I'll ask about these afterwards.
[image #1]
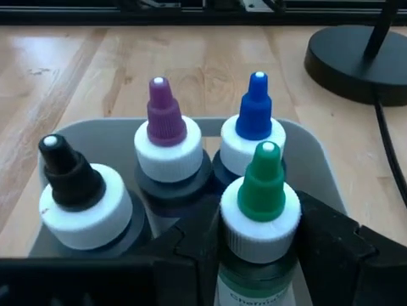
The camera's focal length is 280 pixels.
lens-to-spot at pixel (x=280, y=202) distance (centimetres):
8.0
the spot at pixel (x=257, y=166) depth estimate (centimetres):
7.2
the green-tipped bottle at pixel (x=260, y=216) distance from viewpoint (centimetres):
8.0
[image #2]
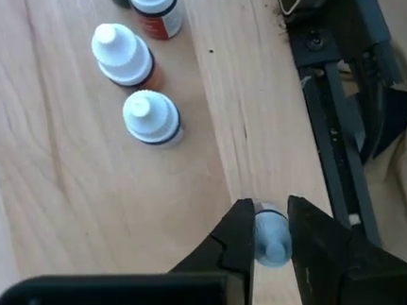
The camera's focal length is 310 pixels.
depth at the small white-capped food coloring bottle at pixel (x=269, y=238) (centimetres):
9.1
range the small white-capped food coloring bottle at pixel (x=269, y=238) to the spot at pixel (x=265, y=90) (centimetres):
7.5
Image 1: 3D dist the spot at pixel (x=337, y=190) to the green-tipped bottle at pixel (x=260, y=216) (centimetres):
5.5
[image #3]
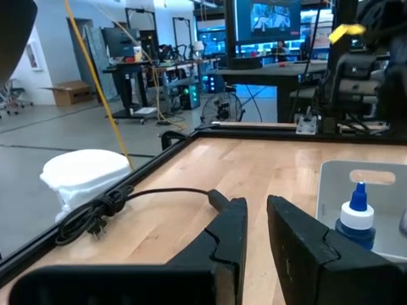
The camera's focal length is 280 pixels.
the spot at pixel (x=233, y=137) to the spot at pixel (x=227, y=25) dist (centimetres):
66.1
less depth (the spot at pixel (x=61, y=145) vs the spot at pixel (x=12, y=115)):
spot at pixel (x=61, y=145)
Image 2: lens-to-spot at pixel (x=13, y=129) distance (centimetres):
14.0
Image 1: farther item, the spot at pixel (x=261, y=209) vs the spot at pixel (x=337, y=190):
spot at pixel (x=337, y=190)
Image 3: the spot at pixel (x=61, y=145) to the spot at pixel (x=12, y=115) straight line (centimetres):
268.6
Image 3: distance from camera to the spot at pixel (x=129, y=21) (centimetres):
430.1
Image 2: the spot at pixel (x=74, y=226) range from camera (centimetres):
13.8
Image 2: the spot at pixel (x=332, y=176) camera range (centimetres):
14.0
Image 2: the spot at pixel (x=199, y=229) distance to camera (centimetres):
13.8
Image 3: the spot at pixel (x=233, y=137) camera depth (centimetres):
78.0
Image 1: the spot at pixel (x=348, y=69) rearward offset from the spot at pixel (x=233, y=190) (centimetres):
19.5
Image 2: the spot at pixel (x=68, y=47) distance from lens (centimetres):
14.2
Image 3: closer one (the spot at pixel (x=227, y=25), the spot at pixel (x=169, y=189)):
spot at pixel (x=169, y=189)
